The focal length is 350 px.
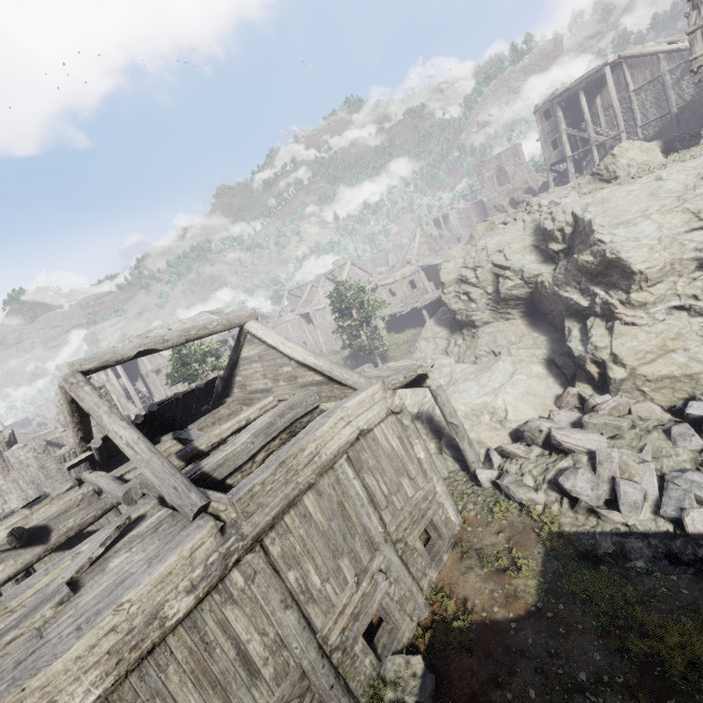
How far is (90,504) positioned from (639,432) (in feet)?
47.3

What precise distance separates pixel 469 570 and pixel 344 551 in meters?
3.60

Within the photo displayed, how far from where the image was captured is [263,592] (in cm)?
562

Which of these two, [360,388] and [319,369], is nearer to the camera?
[360,388]

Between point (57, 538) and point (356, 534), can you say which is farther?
point (57, 538)

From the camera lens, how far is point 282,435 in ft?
30.2

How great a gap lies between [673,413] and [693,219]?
532 cm

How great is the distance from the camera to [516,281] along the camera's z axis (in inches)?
570

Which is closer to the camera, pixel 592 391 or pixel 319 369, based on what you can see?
pixel 319 369

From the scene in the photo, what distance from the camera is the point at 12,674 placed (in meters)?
3.90

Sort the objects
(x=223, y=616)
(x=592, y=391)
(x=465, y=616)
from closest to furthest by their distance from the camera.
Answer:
(x=223, y=616) < (x=465, y=616) < (x=592, y=391)

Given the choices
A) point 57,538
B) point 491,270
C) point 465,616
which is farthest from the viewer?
point 491,270

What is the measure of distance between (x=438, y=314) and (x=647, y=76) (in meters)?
28.6

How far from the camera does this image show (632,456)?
8.38 m

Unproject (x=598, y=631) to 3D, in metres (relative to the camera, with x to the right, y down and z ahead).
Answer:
(4.47, 5.07, 6.37)

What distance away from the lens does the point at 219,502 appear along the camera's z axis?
18.8 feet

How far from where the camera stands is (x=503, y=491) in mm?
9945

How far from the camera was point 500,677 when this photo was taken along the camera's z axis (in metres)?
6.40

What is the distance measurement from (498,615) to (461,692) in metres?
1.58

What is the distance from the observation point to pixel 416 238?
34.3 metres

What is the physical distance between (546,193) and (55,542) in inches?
918

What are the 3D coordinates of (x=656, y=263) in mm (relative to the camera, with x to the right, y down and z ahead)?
(8326, -2415, 9602)

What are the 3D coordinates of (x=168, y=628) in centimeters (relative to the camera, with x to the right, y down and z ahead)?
(-242, 368, 466)
